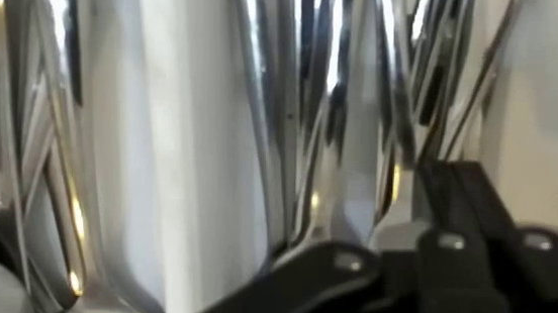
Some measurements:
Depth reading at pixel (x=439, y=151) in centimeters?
18.8 cm.
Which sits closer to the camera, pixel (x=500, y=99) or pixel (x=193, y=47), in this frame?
Pixel (x=193, y=47).
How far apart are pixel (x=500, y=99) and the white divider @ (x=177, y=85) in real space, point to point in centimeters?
8.6 cm.
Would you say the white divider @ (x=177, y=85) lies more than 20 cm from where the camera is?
No.
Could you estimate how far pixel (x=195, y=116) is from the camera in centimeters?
15.5 cm.
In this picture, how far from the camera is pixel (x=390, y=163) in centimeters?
19.1 cm.
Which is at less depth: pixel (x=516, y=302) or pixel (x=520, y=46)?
Pixel (x=516, y=302).
